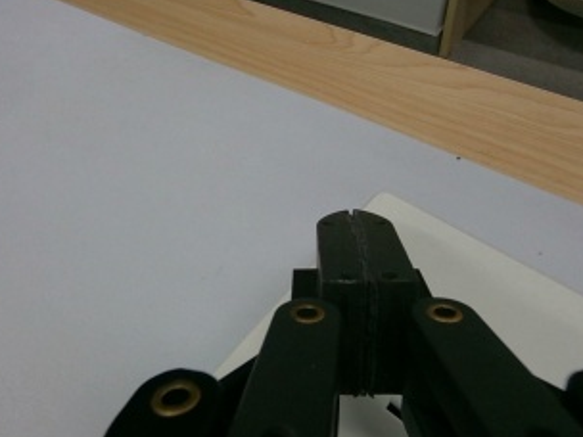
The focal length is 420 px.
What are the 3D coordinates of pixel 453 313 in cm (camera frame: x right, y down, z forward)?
(2.8, 1.7, 7.1)

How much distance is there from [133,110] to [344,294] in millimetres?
175

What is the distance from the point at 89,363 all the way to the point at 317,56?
214 mm

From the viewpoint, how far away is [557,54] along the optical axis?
123.8 centimetres

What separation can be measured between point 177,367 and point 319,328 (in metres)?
0.080

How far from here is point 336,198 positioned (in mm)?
166

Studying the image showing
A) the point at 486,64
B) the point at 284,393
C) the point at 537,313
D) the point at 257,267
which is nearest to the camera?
the point at 284,393

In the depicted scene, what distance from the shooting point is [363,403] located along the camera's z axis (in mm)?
89

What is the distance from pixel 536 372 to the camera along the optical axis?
9.3 cm

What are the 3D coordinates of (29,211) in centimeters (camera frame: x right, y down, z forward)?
(-10.8, -0.3, 17.7)

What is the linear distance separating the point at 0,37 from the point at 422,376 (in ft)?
1.053

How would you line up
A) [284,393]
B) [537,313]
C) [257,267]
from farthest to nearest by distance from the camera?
[257,267] → [537,313] → [284,393]

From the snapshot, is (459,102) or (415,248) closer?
(415,248)

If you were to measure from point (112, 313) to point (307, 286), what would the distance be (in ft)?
0.281

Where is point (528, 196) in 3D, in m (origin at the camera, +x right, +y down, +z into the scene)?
(0.092, -0.009, 0.156)

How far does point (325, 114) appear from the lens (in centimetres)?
19.8

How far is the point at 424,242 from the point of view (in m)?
0.120

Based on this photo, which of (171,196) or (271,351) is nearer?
(271,351)

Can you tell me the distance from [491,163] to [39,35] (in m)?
0.279

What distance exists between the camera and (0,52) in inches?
10.21

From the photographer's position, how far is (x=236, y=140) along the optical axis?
0.192 m

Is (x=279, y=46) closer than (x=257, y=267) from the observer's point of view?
No

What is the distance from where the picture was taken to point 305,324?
0.069 m
